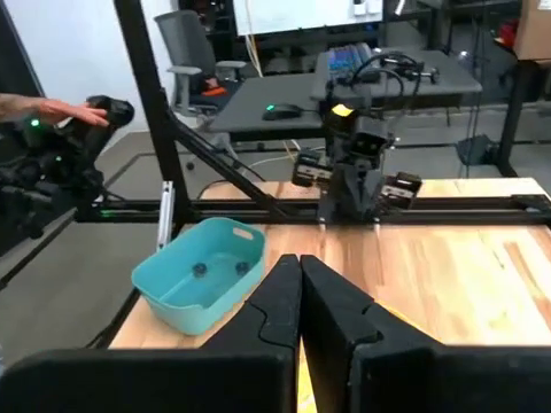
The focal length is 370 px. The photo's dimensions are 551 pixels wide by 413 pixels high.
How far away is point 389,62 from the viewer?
1198 millimetres

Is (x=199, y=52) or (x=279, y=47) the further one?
(x=279, y=47)

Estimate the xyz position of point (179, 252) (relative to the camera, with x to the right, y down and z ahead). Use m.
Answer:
(-0.168, 0.081, 0.647)

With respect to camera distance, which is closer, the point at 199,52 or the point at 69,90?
the point at 69,90

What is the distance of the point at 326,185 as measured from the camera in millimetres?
558

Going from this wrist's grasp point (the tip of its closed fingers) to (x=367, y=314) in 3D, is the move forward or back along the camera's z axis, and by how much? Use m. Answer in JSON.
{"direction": "back", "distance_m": 0.041}

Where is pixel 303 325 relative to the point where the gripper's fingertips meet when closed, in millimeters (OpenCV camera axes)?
(-2, 10, -22)

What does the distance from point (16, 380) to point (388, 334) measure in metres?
0.05

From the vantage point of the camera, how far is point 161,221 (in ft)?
2.51

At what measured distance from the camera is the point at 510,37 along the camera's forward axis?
2.33 metres

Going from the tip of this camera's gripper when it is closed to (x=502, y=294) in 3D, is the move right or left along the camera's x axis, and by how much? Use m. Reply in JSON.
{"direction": "right", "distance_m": 0.340}

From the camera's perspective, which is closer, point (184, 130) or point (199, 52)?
point (184, 130)

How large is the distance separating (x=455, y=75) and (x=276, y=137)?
562 millimetres

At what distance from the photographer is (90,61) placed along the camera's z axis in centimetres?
283.3

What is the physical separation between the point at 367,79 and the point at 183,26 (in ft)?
7.15

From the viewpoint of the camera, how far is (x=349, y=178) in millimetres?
520

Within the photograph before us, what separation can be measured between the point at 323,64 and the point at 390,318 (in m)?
1.38

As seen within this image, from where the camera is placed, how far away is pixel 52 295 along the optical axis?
1.95 metres

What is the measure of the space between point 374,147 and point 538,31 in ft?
6.76

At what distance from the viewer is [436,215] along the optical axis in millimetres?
754

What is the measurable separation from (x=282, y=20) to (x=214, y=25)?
0.70 metres

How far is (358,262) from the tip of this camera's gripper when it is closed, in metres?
0.58

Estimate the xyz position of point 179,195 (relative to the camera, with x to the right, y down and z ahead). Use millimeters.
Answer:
(-208, -24, 799)

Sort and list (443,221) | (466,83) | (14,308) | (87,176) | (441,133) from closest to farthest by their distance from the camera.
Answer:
1. (443,221)
2. (87,176)
3. (466,83)
4. (14,308)
5. (441,133)

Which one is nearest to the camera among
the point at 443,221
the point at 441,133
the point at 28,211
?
the point at 28,211

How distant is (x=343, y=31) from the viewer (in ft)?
10.31

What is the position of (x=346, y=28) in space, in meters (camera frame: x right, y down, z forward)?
(0.594, -1.507, 3.129)
